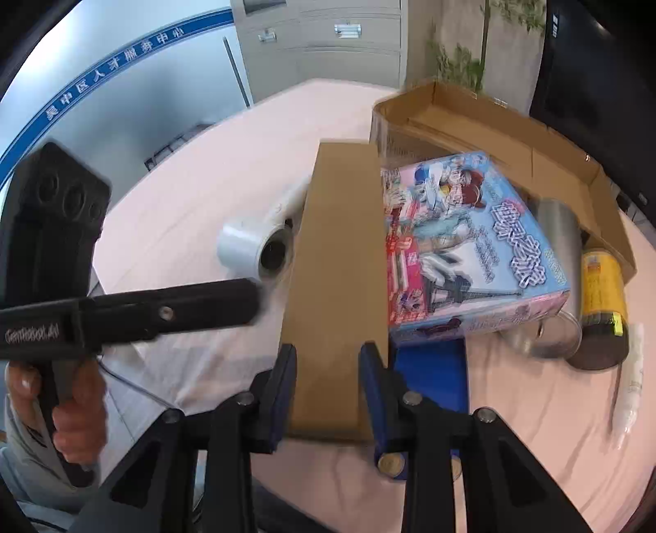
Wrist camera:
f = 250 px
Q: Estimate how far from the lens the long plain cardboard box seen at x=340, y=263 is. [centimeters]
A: 14.4 centimeters
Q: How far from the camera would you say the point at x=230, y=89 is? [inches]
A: 42.5 inches
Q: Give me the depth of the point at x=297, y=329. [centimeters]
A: 12.5 centimeters
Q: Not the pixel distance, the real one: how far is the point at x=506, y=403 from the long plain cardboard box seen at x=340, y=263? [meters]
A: 0.180 meters
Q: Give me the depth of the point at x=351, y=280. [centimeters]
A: 13.8 centimeters
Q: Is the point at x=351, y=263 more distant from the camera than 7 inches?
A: no
